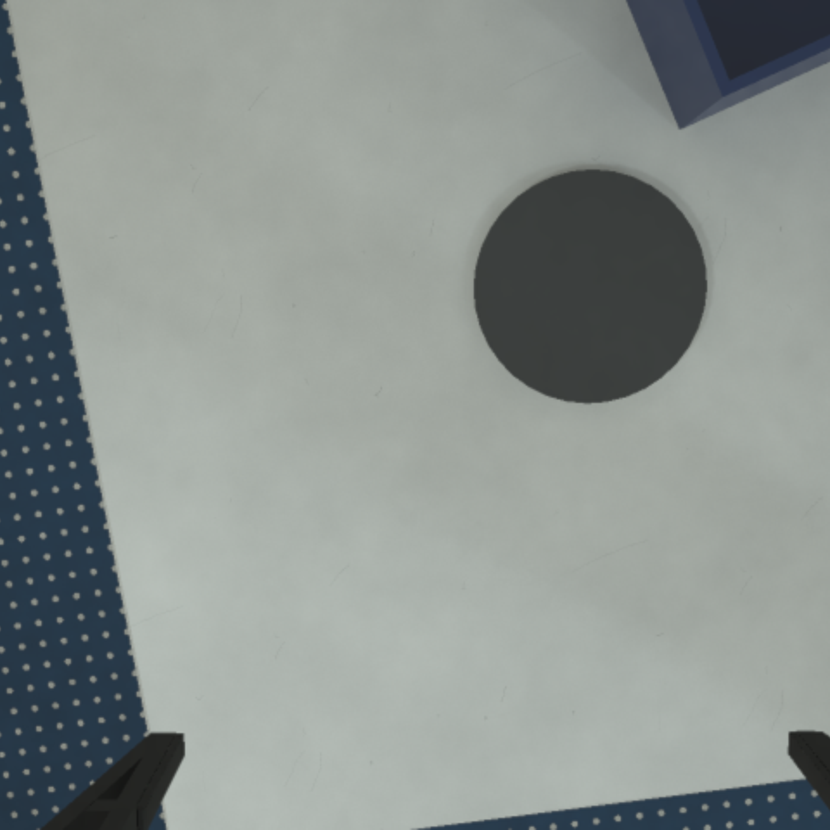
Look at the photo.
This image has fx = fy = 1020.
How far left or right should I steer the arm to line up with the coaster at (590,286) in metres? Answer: 0.05 metres right
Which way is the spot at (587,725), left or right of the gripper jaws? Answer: right
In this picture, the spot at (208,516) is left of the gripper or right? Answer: left
